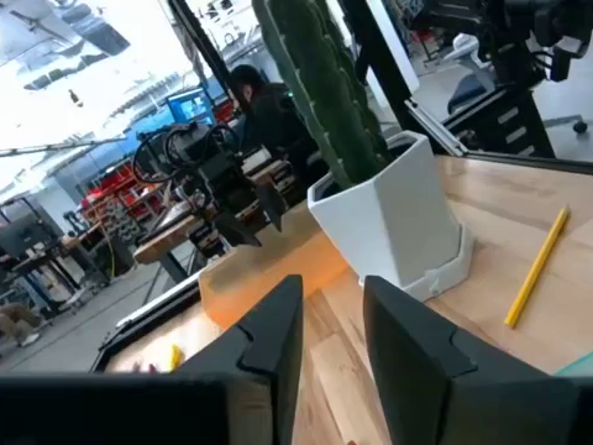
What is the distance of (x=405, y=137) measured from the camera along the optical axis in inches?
15.96

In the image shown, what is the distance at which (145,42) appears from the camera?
4.840 meters

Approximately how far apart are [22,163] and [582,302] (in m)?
5.817

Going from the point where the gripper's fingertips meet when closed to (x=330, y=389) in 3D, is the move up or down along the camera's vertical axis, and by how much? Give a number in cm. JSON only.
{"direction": "down", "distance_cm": 13.3}

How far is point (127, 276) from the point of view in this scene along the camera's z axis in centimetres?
554.3

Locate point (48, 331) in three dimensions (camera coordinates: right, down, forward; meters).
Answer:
(-3.260, 1.441, 5.265)

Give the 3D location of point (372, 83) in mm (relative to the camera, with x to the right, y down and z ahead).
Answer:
(142, -259, 745)

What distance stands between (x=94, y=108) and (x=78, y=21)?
953 millimetres

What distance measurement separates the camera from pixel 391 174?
35.1 cm

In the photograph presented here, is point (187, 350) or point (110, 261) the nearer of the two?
point (187, 350)

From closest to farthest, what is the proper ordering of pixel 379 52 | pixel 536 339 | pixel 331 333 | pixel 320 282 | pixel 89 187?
1. pixel 536 339
2. pixel 331 333
3. pixel 320 282
4. pixel 379 52
5. pixel 89 187

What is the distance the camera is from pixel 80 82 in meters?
4.783

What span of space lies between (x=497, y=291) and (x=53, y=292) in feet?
19.331

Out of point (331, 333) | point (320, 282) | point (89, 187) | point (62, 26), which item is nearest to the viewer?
point (331, 333)

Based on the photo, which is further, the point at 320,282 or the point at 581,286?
the point at 320,282

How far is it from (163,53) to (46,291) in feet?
10.959

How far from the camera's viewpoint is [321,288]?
0.539 meters

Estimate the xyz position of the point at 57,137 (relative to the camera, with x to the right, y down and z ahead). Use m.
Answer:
(-2.886, -1.021, 4.853)

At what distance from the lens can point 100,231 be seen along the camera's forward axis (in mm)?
5329

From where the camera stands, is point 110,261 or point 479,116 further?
point 110,261

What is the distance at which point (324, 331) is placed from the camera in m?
0.450

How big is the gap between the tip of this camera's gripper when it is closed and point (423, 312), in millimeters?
31

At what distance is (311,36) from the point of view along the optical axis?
1.161 ft

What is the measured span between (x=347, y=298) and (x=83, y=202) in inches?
215.16

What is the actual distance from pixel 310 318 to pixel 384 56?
49.5 centimetres

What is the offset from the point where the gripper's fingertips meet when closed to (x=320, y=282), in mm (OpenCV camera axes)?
(21, 61, 434)

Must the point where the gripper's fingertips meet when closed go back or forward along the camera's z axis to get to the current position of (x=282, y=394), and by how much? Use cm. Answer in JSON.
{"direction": "back", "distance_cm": 4.1}
